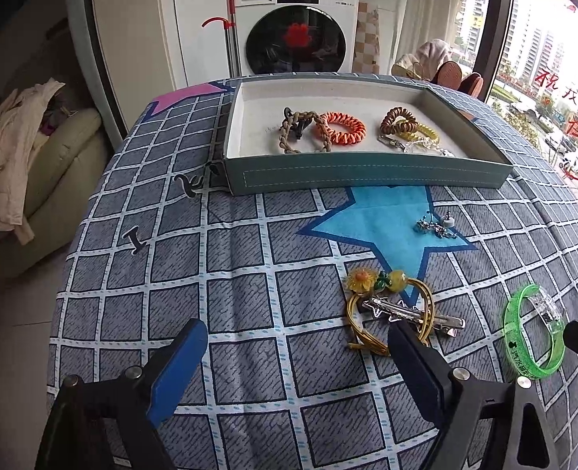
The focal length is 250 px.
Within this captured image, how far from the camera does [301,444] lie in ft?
0.284

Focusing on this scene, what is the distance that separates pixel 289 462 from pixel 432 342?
0.336 feet

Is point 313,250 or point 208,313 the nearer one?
point 208,313

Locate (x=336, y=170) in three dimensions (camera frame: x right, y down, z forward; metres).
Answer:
(0.035, -0.048, 0.178)

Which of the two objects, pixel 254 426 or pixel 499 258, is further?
pixel 499 258

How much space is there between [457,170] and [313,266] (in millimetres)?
162

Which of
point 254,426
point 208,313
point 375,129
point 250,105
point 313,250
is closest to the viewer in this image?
point 254,426

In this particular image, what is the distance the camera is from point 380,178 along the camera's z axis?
0.189 m

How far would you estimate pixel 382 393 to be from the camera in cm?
10.2

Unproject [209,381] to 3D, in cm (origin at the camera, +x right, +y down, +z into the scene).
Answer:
(-4.3, 7.6, 10.8)

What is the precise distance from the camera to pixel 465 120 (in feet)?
0.797

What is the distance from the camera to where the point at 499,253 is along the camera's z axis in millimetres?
153

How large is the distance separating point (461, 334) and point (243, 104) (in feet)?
1.126

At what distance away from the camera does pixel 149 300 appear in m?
0.139

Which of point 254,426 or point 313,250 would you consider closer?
point 254,426

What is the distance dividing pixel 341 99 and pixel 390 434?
1.212ft

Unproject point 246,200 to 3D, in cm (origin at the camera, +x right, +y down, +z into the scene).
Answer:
(-3.2, -2.7, 18.7)

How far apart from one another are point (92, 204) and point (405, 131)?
33.9cm

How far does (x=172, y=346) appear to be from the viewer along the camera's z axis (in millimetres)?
84

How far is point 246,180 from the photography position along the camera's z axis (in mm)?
178

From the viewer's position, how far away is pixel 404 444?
0.082 m

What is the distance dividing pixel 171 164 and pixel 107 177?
0.089 m

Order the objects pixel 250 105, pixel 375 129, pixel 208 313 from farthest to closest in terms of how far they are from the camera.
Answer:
pixel 250 105 → pixel 375 129 → pixel 208 313
